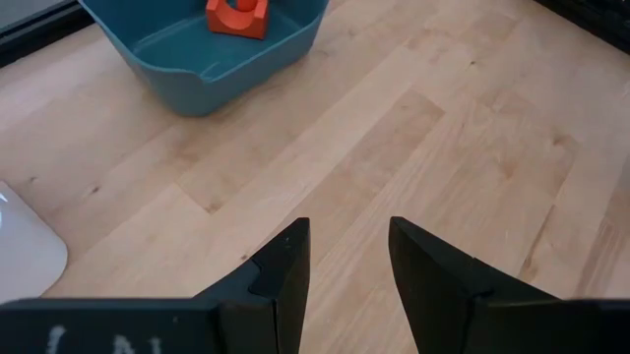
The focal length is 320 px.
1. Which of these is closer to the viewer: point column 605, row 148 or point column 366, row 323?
point column 366, row 323
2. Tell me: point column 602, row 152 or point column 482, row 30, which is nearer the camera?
point column 602, row 152
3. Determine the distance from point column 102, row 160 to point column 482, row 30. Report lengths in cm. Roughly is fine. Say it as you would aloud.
forty-seven centimetres
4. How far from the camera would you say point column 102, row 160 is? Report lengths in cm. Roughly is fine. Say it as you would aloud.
twenty-eight centimetres
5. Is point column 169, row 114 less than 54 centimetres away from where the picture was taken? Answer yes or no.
yes
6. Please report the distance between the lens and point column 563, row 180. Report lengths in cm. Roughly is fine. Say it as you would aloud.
thirty-three centimetres
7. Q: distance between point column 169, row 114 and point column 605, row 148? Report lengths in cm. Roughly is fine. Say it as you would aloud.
forty-seven centimetres
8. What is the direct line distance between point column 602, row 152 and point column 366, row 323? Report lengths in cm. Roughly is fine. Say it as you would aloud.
thirty-three centimetres
